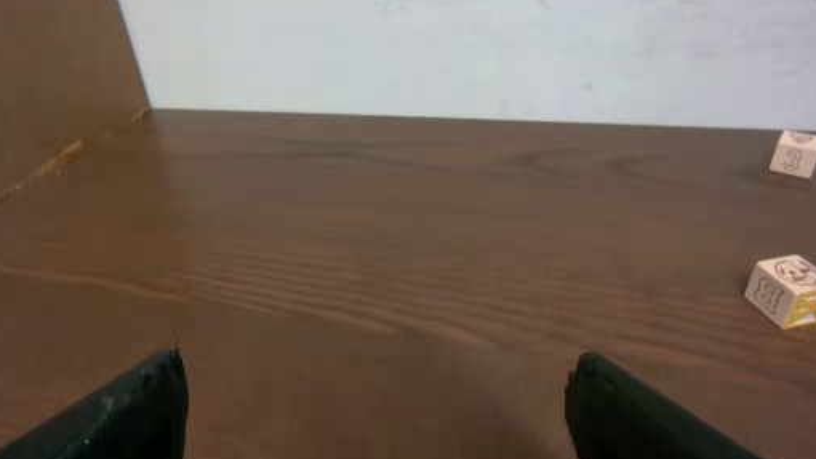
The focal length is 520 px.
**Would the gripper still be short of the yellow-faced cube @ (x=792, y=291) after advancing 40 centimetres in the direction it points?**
No.

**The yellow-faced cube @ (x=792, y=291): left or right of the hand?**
It's right for the yellow-faced cube @ (x=792, y=291).

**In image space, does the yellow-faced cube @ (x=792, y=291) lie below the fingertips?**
No.

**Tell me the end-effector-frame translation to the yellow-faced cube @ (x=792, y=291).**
You'd move 24.0 centimetres right, 10.8 centimetres down and 17.2 centimetres forward.

